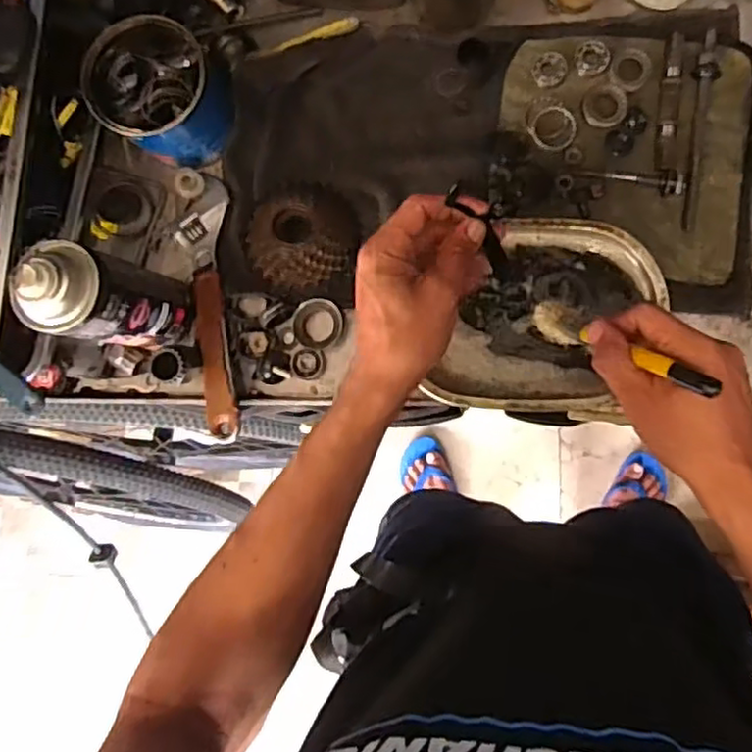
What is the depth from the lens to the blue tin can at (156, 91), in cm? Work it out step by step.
Opposite edges: (80, 91), (232, 91)
Real size parallel to the image plane ≈ 13.2 cm
Size in pixels = 232 - 80 = 152 px
Focal length ≈ 680 px
Depth = focal length × real size / size in pixels = 680 × 13.2 / 152 = 59.1 cm
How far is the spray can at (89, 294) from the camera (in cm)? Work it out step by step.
Opposite edges: (8, 279), (188, 329)
Real size parallel to the image plane ≈ 14.3 cm
Size in pixels = √((188 - 8)² + (329 - 279)²) = 187 px
Depth = focal length × real size / size in pixels = 680 × 14.3 / 187 = 52.0 cm
